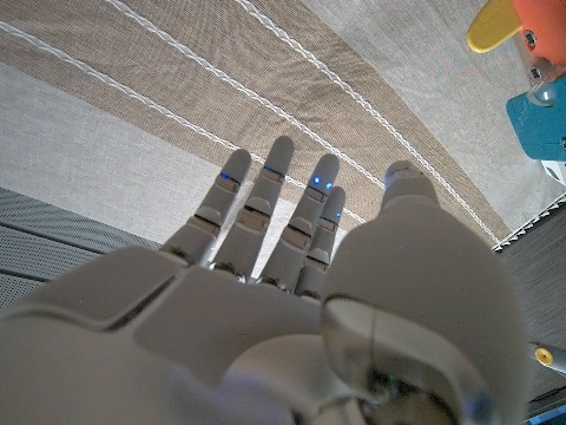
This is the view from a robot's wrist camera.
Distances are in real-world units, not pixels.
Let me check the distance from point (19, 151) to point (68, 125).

About 10.7 cm

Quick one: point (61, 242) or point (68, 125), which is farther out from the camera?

Point (61, 242)

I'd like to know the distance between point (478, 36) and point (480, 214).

About 67.8 cm

